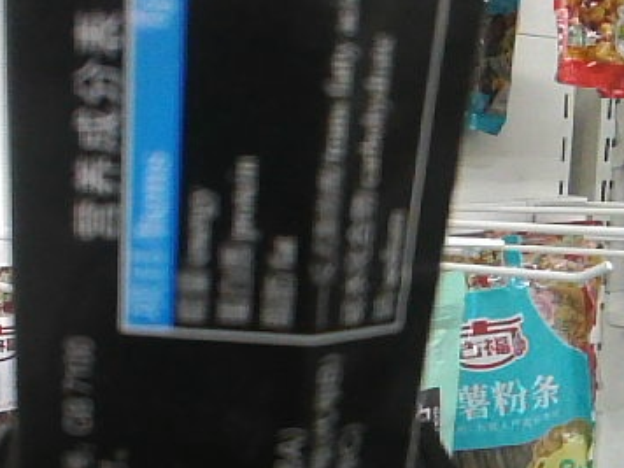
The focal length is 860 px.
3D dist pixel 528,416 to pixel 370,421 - 0.79 meters.
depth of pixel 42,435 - 0.07 meters.
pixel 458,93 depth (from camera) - 0.07 meters.
